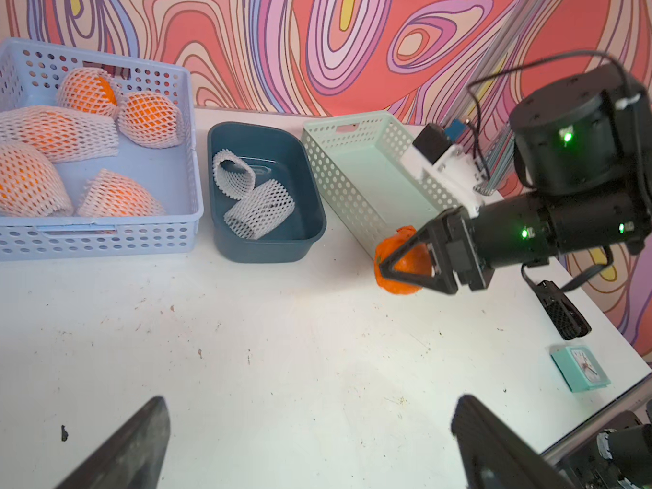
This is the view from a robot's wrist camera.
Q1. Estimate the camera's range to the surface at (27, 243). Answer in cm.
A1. Approx. 33.3cm.

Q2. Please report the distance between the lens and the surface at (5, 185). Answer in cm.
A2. Approx. 34.0cm.

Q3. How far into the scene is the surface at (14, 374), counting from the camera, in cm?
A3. Approx. 29.8cm.

